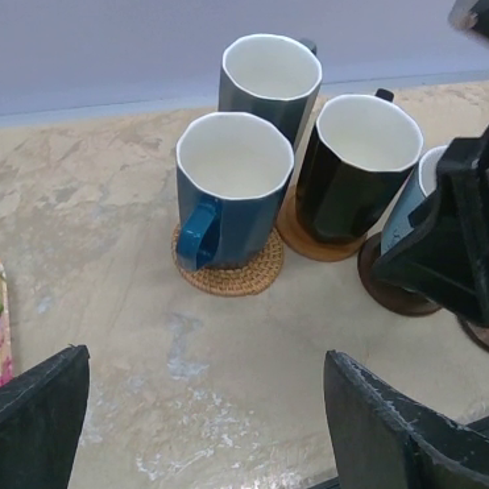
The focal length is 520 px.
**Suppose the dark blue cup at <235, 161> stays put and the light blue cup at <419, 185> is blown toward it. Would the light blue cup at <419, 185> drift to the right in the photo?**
no

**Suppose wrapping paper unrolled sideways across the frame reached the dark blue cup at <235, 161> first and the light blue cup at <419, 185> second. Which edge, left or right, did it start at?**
left

